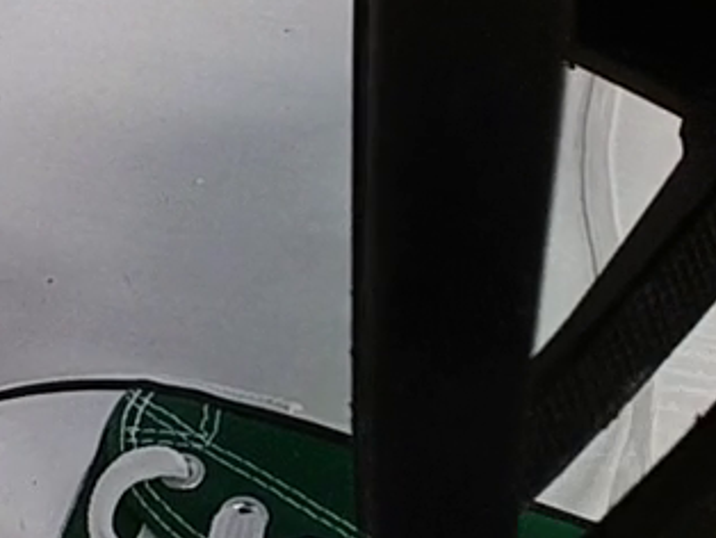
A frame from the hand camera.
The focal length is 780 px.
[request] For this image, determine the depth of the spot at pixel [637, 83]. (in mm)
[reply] roughly 82 millimeters
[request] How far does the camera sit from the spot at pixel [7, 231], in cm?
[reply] roughly 23.9 centimeters
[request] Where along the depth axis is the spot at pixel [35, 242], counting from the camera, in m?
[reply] roughly 0.235 meters
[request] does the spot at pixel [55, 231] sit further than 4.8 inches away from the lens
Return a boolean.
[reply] true
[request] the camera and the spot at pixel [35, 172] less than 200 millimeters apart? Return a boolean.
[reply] false
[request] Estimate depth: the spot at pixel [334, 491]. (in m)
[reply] roughly 0.155 meters
